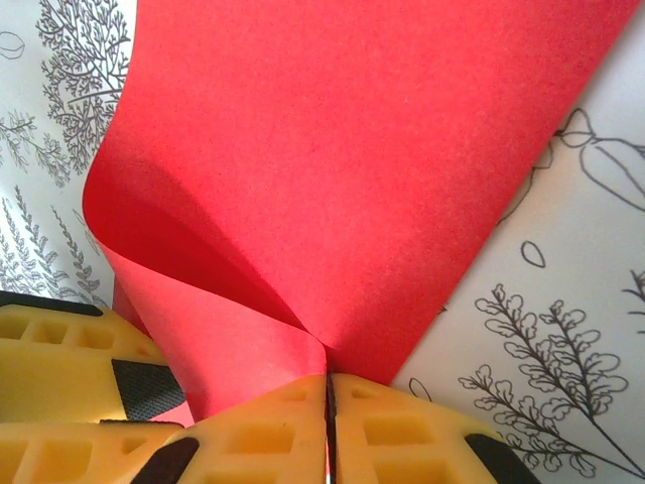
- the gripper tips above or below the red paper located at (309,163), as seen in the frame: Below
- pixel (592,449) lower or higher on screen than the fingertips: Lower
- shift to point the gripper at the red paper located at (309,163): Left 4 mm, up 53 mm
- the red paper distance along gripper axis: 8 mm
